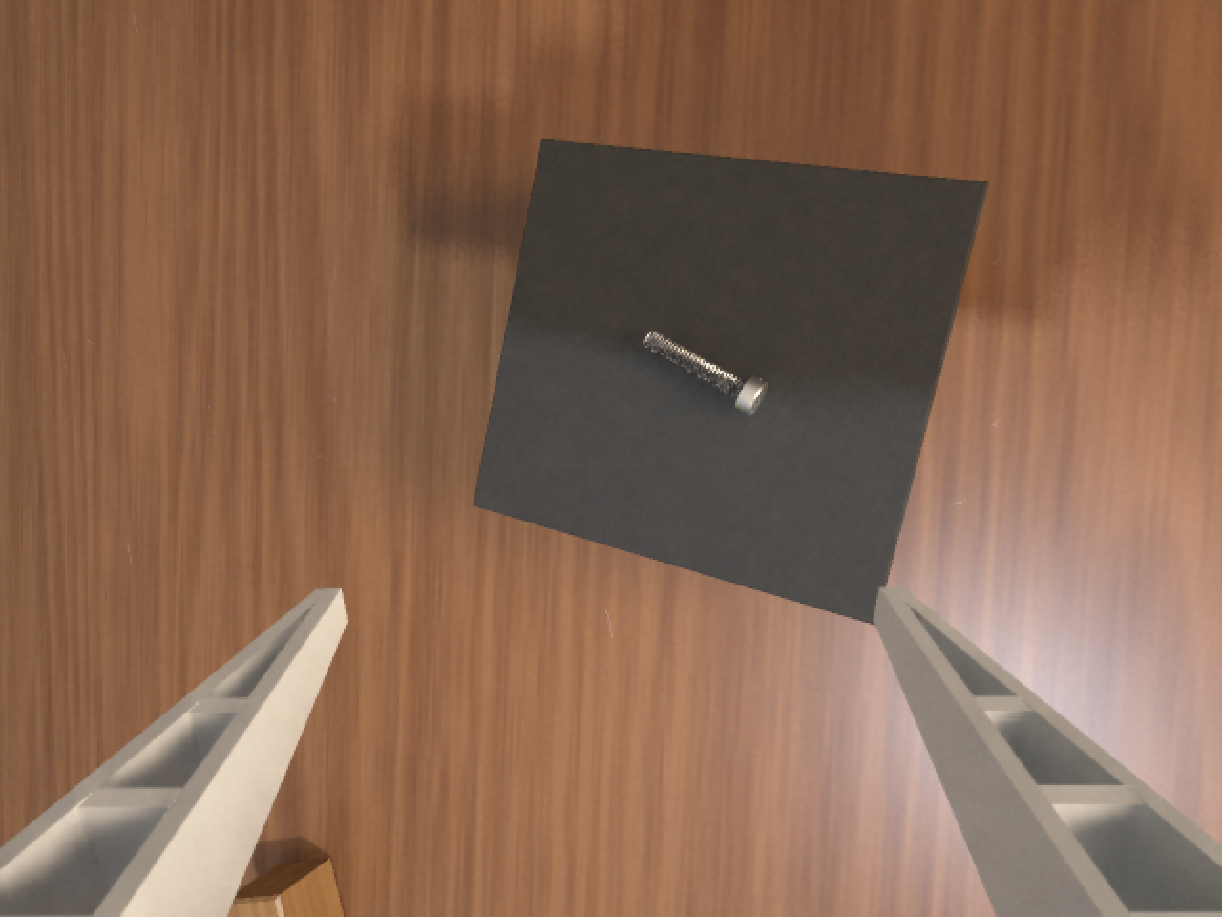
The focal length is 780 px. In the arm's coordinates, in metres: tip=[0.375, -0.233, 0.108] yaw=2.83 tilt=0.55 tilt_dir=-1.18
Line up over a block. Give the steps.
Block: pixel (291, 893)
Where the gripper would land: (752, 524)
Error right in the image ≈ -0.182 m
Error up in the image ≈ -0.151 m
Image right, in the arm's axes = (cos(yaw), sin(yaw)) = (cos(2.83), sin(2.83)) = (-0.952, 0.307)
Image up, in the arm's axes = (-sin(yaw), cos(yaw)) = (-0.307, -0.952)
Move = error right × image right + error up × image up = -0.182 × (-0.952, 0.307) + (-0.151) × (-0.307, -0.952) = (0.220, 0.088) m
Target = tip + move = (0.375, -0.233) + (0.220, 0.088) = (0.595, -0.145) m
Length of the move = √(0.220² + 0.088²) = 0.237 m
Lined up before moving (within 0.02 m)? 0.237 ≥ 0.02, so no
